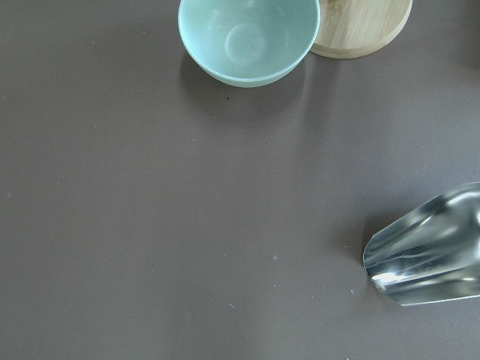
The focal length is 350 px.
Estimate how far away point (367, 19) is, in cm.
36.6
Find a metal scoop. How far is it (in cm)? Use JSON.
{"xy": [422, 260], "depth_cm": 31.8}
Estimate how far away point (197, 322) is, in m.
0.342
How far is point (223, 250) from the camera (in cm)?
35.1
